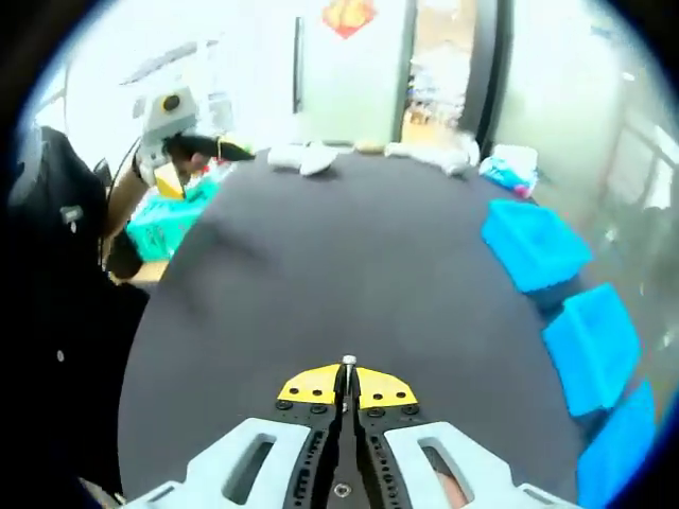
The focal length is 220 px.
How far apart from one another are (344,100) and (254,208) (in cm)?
140.7

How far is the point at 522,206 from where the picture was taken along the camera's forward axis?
250 mm

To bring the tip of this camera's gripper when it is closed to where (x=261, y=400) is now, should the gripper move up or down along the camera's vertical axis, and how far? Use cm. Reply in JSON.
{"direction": "down", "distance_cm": 4.0}

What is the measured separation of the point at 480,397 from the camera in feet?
0.420

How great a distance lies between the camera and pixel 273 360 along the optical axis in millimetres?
147

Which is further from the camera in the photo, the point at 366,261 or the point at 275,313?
the point at 366,261

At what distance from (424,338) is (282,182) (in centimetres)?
31.1

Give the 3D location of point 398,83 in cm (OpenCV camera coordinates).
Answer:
(32.3, -119.7, 113.0)

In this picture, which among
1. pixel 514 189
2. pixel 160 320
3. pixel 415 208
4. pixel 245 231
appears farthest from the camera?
pixel 514 189

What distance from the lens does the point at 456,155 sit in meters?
0.399

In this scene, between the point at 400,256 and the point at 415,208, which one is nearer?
the point at 400,256

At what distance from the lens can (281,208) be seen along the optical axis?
0.287 metres

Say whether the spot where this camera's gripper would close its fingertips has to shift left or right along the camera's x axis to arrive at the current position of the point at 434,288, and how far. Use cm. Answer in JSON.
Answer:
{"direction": "right", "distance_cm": 6.9}

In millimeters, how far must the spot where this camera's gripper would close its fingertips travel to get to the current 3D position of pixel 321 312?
65

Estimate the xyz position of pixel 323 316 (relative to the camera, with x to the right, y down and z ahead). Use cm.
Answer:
(-2.2, 4.5, 17.8)

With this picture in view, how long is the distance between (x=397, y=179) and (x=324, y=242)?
21.3 cm

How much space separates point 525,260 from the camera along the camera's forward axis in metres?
0.195

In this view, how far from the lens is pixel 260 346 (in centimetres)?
15.4

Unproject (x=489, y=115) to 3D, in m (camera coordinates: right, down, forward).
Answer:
(0.435, -0.458, 0.488)

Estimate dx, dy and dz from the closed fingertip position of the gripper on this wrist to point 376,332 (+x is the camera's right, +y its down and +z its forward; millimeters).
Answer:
(9, 0, 43)

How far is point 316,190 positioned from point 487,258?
10.15 inches

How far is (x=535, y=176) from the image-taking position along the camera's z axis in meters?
0.350

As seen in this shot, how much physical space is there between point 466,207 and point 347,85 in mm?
1387

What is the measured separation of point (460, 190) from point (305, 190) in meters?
0.282

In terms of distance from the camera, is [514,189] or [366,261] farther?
[514,189]

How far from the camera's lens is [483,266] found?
9.03 inches

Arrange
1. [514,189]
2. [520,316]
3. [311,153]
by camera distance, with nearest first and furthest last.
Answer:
[520,316], [311,153], [514,189]
